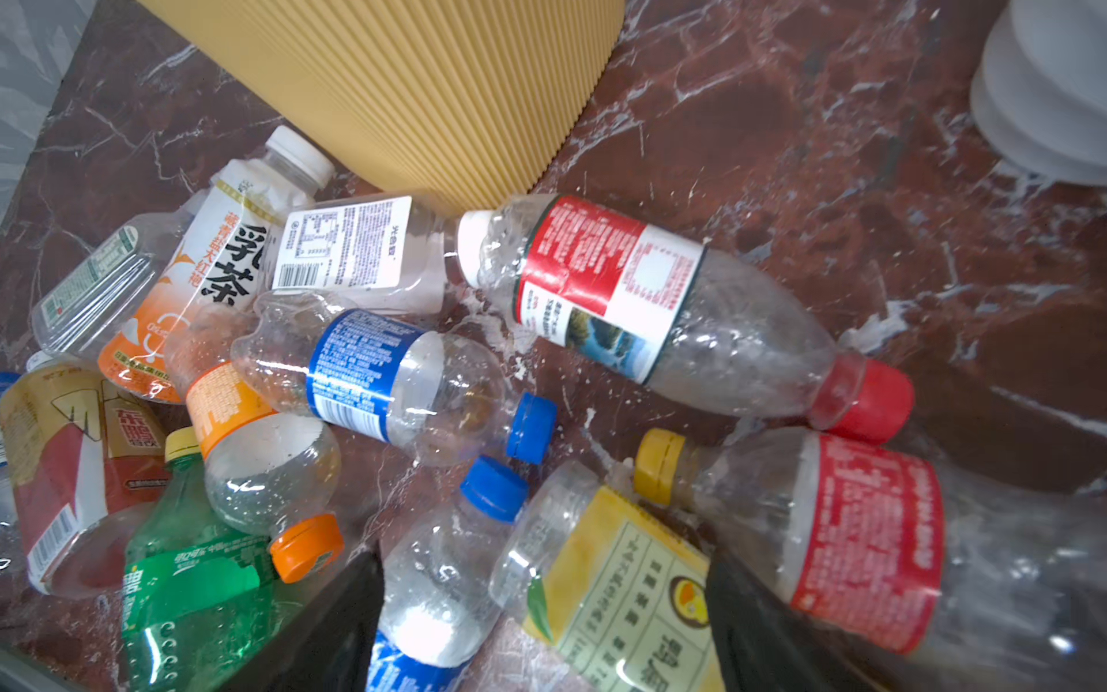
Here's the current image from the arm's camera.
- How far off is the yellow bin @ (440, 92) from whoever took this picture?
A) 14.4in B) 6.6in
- B)
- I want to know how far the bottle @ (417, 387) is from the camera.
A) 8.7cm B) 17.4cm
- B)
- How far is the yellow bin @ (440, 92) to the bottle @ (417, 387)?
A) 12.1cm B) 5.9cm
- A)
